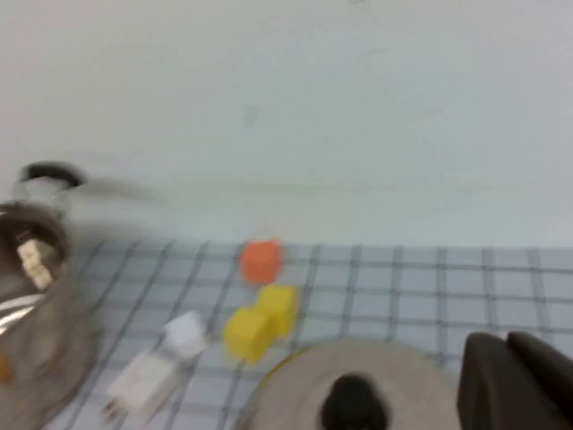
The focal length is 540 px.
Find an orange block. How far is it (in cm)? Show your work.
Position in the image: (260, 260)
Edge pixels: (260, 241), (260, 284)
Size in pixels = 284 - 241 = 43 px
Real size: about 5.1 cm
Depth = focal length * real size / size in pixels = 540 * 5.1 / 43 = 64.0 cm
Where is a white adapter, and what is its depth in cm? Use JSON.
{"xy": [144, 381], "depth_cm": 51.6}
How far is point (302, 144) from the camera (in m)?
0.59
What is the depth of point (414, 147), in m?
0.57
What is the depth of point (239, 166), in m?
0.63
